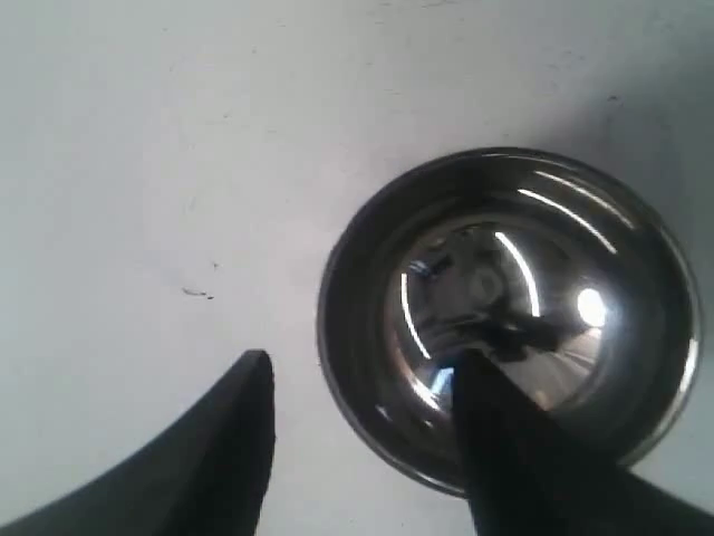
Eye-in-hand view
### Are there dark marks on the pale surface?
Yes, there are a few small dark marks on it.

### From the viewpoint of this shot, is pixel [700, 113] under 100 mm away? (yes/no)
no

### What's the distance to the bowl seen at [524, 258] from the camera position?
186 mm

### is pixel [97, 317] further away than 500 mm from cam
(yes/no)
no

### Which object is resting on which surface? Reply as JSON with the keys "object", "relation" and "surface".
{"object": "bowl", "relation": "on", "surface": "white surface"}

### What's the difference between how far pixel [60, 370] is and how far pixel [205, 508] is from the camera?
185 mm

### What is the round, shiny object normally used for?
Holding food

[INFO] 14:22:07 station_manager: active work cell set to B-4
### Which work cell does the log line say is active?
The active work cell is B-4.

